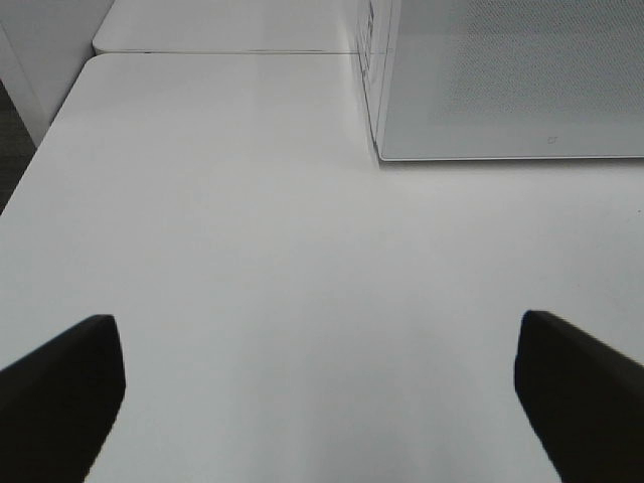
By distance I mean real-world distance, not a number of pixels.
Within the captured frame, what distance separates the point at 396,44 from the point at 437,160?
5.78 inches

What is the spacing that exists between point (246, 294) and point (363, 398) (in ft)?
0.426

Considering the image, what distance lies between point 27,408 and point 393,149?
44.1 cm

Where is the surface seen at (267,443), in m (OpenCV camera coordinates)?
(-0.036, 0.151, 0.338)

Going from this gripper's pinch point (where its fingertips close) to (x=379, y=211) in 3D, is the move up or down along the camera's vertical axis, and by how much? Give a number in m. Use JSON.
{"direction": "up", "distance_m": 0.039}

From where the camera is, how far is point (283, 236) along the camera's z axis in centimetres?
46.1

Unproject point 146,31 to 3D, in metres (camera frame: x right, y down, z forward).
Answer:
(-0.248, -0.269, 0.716)

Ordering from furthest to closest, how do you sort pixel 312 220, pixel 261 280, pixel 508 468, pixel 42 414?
1. pixel 312 220
2. pixel 261 280
3. pixel 508 468
4. pixel 42 414

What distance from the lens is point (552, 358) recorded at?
0.105 metres

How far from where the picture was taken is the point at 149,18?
74.3 cm

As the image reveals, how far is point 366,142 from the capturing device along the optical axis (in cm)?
55.1

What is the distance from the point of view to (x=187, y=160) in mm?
534

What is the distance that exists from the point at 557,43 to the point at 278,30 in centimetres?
41.4

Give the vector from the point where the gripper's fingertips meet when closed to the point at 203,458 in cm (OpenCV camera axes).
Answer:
(-7.7, 12.7, 21.1)

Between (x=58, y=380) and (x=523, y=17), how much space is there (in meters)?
0.420

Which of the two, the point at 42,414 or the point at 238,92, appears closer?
the point at 42,414

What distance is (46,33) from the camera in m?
0.580

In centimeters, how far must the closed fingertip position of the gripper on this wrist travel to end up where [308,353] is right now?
27.1

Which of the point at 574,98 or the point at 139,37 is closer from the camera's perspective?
the point at 574,98

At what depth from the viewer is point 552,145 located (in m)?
0.500

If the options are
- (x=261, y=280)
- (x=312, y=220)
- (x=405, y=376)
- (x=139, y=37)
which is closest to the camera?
(x=405, y=376)

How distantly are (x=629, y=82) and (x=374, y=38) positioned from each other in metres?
0.234

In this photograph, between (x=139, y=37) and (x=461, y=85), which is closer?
(x=461, y=85)

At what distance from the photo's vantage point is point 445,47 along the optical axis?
41.6 cm

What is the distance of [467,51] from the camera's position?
0.421 metres

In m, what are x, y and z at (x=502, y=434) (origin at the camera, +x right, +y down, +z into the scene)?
(0.124, 0.146, 0.342)

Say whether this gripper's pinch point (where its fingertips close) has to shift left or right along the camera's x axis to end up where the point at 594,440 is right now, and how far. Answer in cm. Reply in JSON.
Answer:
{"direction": "right", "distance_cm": 5.1}
